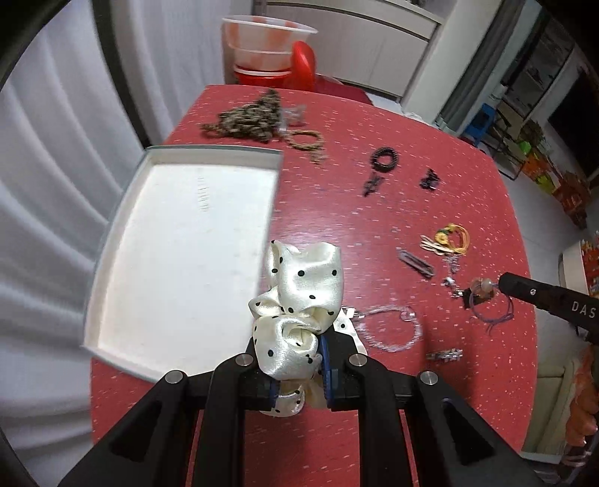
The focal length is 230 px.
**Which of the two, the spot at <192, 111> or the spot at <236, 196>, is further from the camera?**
the spot at <192, 111>

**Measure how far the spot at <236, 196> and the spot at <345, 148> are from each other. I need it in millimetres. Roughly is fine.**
approximately 196 millimetres

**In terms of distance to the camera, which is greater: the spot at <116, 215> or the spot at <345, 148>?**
the spot at <345, 148>

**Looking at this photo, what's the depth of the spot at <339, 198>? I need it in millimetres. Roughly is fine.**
approximately 307 millimetres

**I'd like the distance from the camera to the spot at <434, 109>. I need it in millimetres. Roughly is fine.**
approximately 1261 millimetres

